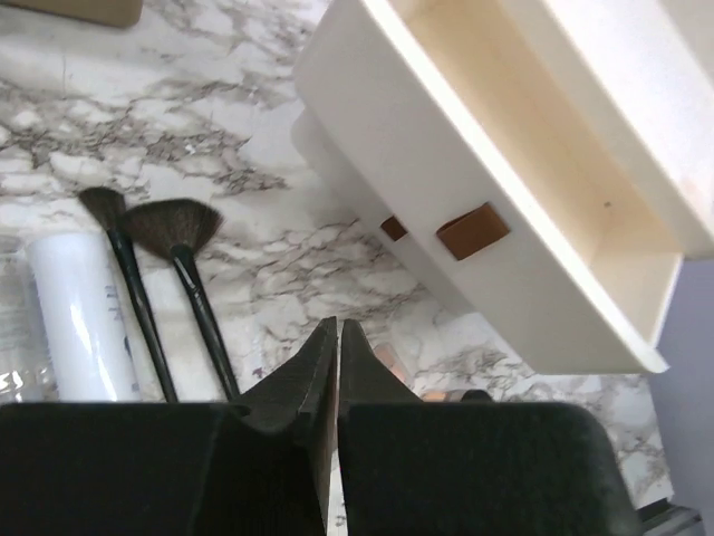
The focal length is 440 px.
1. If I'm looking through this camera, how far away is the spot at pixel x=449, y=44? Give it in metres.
0.310 m
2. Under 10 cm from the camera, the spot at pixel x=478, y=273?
No
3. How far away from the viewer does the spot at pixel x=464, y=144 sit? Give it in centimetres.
20.9 cm
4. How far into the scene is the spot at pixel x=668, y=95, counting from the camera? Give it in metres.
0.305 m
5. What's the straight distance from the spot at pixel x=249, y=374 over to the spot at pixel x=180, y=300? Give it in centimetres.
8.0 cm
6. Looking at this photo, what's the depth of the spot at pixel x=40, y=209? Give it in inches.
12.0 in
